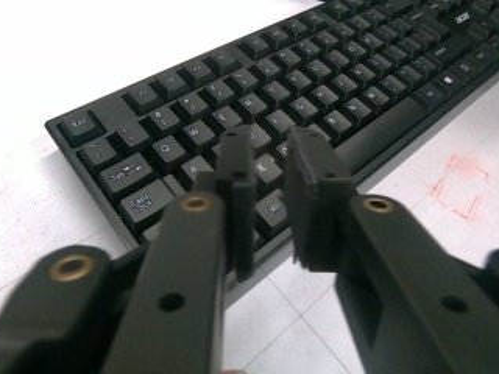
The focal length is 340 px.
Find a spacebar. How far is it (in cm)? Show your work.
Pixel: (376, 136)
Edges: (373, 121), (390, 144)
Apparent size = √((390 - 373)² + (144 - 121)²) = 29 px
Real size ≈ 1.7 cm
Distance from the camera = focal length · real size / apparent size = 340 · 1.7 / 29 = 19.9 cm
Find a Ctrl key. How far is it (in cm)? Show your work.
Pixel: (142, 206)
Edges: (124, 222), (167, 190)
Apparent size = √((167 - 124)² + (222 - 190)²) = 54 px
Real size ≈ 2.4 cm
Distance from the camera = focal length · real size / apparent size = 340 · 2.4 / 54 = 15.1 cm
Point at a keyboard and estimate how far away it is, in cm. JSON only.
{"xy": [356, 72], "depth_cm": 22.1}
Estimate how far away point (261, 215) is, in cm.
16.0
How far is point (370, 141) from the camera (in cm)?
19.4
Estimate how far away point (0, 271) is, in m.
0.149
